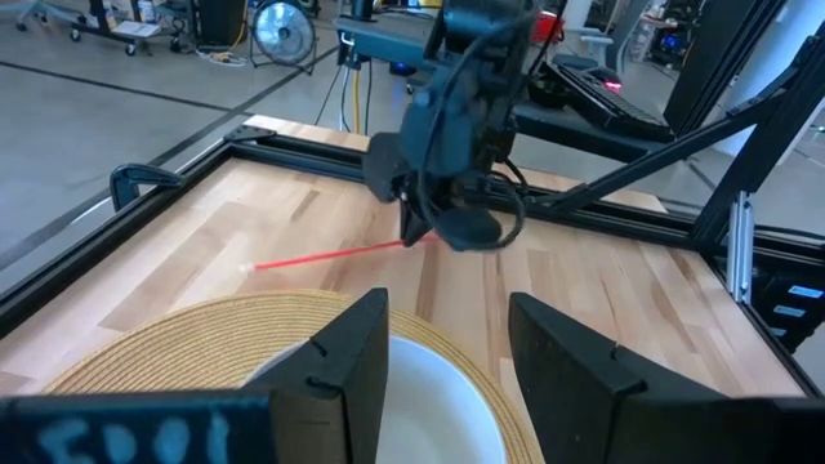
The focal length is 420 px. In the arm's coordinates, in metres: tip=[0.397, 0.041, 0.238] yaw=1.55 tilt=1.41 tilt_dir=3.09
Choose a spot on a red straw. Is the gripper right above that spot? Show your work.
Red straw: at (328, 255)
Where the gripper would land: below the image
Gap right in the image ≈ -0.082 m
Gap up in the image ≈ 0.316 m
Image right, in the arm's axes = (cos(yaw), sin(yaw)) = (cos(1.55), sin(1.55)) = (0.021, 1.000)
Image up, in the arm's axes = (-sin(yaw), cos(yaw)) = (-1.000, 0.021)
Move = gap right × image right + gap up × image up = -0.082 × (0.021, 1.000) + 0.316 × (-1.000, 0.021) = (-0.318, -0.075) m
Goal = tip + move = (0.397, 0.041) + (-0.318, -0.075) = (0.079, -0.034) m
Length of the move = √((-0.318)² + (-0.075)²) = 0.327 m
Lined up (within 0.02 m)? 0.327 ≥ 0.02, so no
